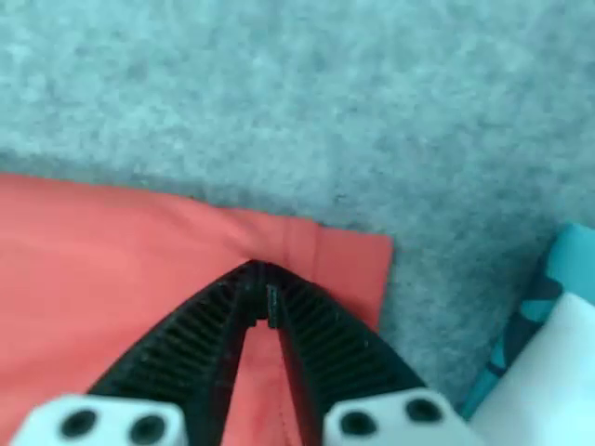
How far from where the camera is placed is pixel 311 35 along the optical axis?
0.322 ft

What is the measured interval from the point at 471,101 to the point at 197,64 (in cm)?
6.7

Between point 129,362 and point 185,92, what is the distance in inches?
2.51

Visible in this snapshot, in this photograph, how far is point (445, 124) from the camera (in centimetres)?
10.5

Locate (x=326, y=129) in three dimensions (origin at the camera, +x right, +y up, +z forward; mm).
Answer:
(9, 22, 106)

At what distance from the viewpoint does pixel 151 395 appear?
0.272 feet

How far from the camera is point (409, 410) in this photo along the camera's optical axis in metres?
0.078

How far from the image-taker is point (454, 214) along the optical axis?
0.375ft

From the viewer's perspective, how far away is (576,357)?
98 mm

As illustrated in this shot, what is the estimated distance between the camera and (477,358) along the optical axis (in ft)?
0.436

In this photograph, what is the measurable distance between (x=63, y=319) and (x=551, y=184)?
13.5cm

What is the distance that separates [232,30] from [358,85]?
0.105ft

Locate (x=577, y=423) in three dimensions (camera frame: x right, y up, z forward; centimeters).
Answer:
(6.9, -5.0, 10.2)

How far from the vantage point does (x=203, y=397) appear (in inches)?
3.30

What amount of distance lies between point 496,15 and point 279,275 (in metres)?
0.082

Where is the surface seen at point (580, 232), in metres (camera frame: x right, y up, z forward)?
(0.072, -0.004, 0.105)

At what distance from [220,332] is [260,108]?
0.182ft

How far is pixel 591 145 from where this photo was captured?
10.6 cm
